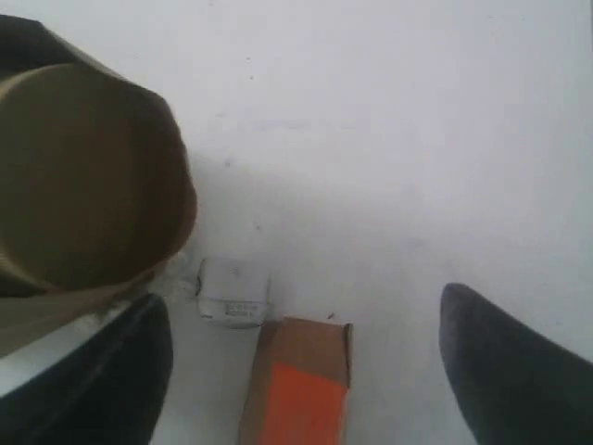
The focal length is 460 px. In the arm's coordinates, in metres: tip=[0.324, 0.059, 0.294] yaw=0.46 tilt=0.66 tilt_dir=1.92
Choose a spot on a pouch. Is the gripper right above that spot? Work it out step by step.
Pouch: pixel (302, 390)
Spot straight below the gripper: (260, 337)
Gap right in the picture ~ 0.020 m
Gap up in the picture ~ -0.029 m
Picture right, in the arm's axes = (cos(yaw), sin(yaw)) = (cos(0.46), sin(0.46)) = (0.896, 0.444)
Picture up, in the arm's axes = (-sin(yaw), cos(yaw)) = (-0.444, 0.896)
Move = gap right * picture right + gap up * picture up = 0.020 * (0.896, 0.444) + (-0.029) * (-0.444, 0.896) = (0.031, -0.017) m
New position = tip + move = (0.324, 0.059) + (0.031, -0.017) = (0.355, 0.042) m
Length of the move = sqrt(0.031**2 + (-0.017)**2) = 0.035 m
Lined up (within 0.02 m)? 0.035 >= 0.02, so no
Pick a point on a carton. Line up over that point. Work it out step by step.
Carton: pixel (233, 292)
Spot straight below the gripper: (260, 337)
Gap right in the picture ~ -0.024 m
Gap up in the picture ~ 0.029 m
Picture right, in the arm's axes = (cos(yaw), sin(yaw)) = (cos(0.46), sin(0.46)) = (0.896, 0.444)
Picture up, in the arm's axes = (-sin(yaw), cos(yaw)) = (-0.444, 0.896)
Move = gap right * picture right + gap up * picture up = -0.024 * (0.896, 0.444) + 0.029 * (-0.444, 0.896) = (-0.034, 0.015) m
New position = tip + move = (0.324, 0.059) + (-0.034, 0.015) = (0.290, 0.074) m
Length of the move = sqrt((-0.034)**2 + 0.015**2) = 0.037 m
Lined up before moving (within 0.02 m)? 0.037 >= 0.02, so no
